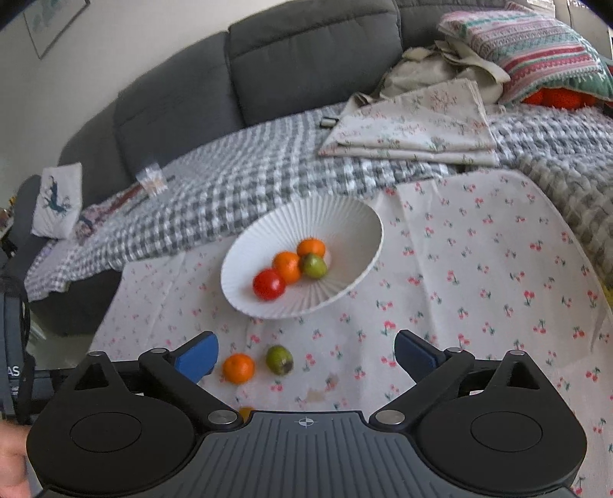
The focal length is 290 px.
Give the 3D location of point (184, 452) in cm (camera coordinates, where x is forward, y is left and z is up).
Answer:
(4.3, 2.4, -3.6)

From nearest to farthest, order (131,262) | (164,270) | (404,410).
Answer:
(404,410), (164,270), (131,262)

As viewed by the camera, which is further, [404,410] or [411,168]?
[411,168]

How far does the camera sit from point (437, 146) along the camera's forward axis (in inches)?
15.41

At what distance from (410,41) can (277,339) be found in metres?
0.89

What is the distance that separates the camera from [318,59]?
2.272 feet

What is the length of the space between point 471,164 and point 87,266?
92.3 cm

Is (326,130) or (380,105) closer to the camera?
(380,105)

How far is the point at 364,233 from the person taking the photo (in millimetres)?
342

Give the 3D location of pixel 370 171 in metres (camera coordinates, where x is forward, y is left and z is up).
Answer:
(0.425, -0.099, 0.148)

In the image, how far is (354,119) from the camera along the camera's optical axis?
0.53 m

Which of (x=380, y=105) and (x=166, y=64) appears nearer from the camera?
(x=380, y=105)

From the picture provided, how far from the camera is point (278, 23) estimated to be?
26.61 inches

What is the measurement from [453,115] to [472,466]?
21.63 inches

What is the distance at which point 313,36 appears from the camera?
2.184ft

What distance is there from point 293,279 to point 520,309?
0.836 ft

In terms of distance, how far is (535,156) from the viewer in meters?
0.30

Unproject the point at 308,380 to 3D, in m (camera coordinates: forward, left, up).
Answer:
(0.263, -0.002, -0.112)

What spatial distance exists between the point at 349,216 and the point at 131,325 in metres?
0.41

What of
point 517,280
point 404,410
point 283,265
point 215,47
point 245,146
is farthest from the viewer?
point 215,47

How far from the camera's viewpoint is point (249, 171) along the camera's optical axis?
51.8 centimetres

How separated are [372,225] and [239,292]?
0.589ft

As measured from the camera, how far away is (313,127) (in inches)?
25.47
